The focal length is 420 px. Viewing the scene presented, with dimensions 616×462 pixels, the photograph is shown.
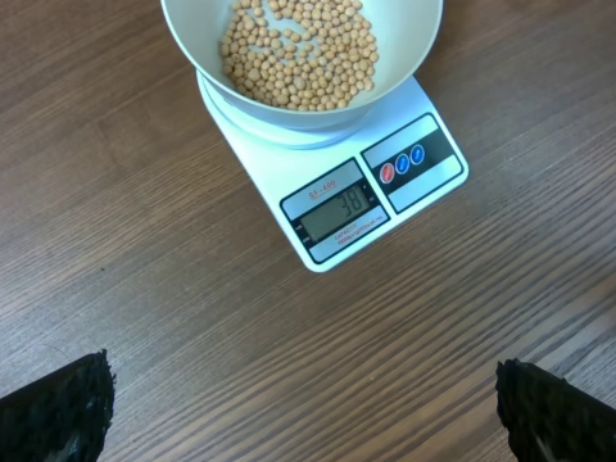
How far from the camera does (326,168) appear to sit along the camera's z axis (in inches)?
12.31

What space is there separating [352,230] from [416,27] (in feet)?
0.472

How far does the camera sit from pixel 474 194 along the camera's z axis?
1.130ft

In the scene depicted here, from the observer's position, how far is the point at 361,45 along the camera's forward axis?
0.305 meters

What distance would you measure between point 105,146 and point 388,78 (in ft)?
0.719

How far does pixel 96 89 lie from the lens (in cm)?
33.0

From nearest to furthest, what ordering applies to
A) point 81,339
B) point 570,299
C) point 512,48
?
1. point 81,339
2. point 570,299
3. point 512,48

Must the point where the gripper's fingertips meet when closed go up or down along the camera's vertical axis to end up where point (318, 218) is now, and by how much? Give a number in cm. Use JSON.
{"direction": "up", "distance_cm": 4.3}

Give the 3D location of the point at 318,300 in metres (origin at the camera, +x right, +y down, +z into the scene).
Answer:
(0.009, 0.054, 0.322)

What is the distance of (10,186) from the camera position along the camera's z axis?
31.5 cm

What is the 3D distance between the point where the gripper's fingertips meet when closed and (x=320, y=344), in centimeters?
22.9

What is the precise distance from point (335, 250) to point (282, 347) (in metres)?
0.083

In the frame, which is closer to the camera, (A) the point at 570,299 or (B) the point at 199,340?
(B) the point at 199,340

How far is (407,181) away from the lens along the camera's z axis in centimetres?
32.1

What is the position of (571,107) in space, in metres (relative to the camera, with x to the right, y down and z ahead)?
(0.234, -0.110, 0.363)

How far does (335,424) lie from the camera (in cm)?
31.1

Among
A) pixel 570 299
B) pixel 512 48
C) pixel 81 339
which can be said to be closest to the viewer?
pixel 81 339

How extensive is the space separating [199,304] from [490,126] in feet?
0.926

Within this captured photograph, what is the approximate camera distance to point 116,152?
32.5 centimetres

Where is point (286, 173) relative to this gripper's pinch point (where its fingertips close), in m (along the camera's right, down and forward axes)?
(-0.016, -0.076, 0.214)

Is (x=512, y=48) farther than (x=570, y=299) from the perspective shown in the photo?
Yes

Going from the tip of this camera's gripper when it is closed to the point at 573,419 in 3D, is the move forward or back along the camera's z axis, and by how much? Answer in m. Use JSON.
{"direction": "back", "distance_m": 0.023}

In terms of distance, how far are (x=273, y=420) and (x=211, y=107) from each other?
0.784 feet

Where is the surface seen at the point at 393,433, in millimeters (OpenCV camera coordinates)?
(65, 154, 314)

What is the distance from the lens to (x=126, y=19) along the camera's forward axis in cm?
34.0

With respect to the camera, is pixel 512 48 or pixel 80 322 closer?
pixel 80 322

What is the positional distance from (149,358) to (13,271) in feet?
0.390
